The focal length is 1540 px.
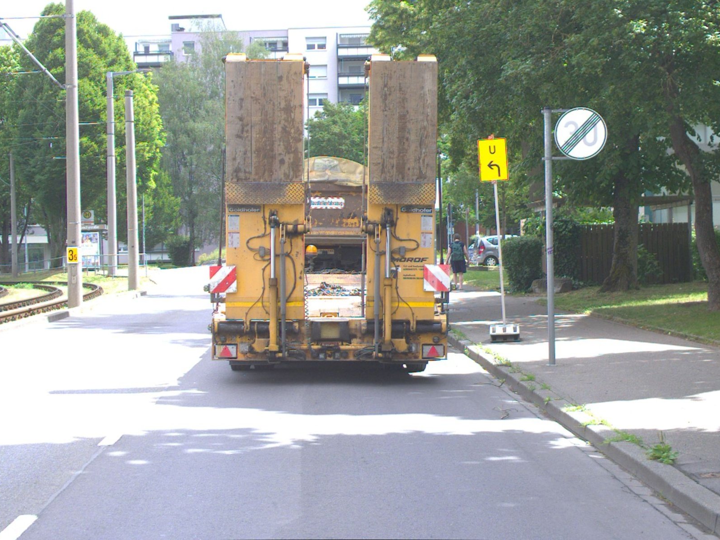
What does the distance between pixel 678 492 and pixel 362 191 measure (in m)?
18.0

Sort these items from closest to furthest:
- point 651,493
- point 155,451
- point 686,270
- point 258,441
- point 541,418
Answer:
point 651,493, point 155,451, point 258,441, point 541,418, point 686,270

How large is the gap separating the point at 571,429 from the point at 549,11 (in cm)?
1217

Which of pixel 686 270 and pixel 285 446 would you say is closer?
pixel 285 446

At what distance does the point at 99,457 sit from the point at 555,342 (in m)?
12.0

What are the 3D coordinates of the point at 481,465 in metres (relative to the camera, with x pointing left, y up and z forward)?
(-0.85, -1.35, 10.73)

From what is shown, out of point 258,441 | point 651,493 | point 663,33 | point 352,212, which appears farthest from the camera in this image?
point 352,212

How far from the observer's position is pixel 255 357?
16.1 meters

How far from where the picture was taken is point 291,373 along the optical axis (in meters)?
18.3

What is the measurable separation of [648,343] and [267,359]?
6.88m

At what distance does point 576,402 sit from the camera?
14225 millimetres

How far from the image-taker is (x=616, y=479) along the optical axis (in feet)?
33.3

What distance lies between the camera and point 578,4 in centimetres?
2315

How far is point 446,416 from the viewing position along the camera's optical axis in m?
14.0

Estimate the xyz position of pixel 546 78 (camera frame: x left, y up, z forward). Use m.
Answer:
(-2.88, 2.95, 23.86)

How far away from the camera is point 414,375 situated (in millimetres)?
18058

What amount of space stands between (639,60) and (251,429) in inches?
474

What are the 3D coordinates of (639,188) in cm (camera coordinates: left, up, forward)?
(-614, 178, 3394)

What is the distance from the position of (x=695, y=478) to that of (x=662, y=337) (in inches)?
494

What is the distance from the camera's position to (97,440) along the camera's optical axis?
12.2m

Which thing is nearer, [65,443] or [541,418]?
[65,443]

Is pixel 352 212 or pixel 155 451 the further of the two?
pixel 352 212

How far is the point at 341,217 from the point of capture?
27.0 metres
